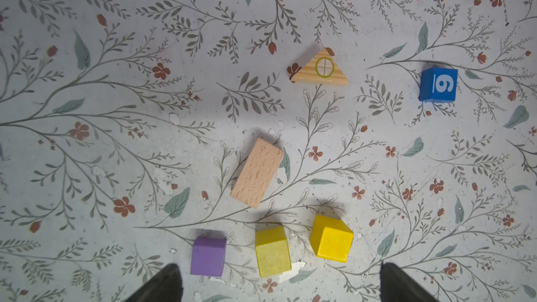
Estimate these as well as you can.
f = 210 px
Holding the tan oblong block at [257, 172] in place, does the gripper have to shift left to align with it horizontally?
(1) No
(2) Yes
(2)

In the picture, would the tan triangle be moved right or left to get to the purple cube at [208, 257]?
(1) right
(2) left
(2)

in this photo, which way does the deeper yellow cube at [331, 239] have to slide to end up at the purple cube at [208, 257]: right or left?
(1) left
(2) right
(1)

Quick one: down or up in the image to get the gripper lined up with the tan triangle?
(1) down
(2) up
(2)

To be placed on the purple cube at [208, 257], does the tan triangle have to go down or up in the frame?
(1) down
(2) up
(1)

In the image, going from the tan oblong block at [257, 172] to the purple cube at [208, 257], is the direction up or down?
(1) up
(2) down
(2)

